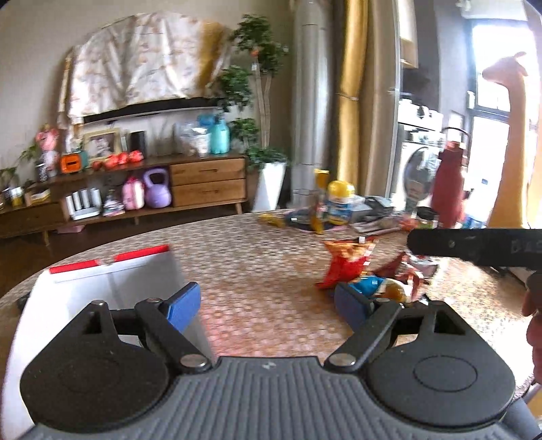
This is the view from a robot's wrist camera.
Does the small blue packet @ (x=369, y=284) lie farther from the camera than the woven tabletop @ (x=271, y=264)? nope
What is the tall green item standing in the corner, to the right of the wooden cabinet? It is a leafy potted plant.
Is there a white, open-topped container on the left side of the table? Yes, a white, open-topped container is on the left side of the table.
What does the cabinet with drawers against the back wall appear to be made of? The cabinet appears to be made of wood.
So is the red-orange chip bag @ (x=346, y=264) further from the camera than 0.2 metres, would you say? yep
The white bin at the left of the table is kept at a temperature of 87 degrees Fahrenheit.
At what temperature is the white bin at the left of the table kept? The white bin is kept at 87 degrees Fahrenheit.
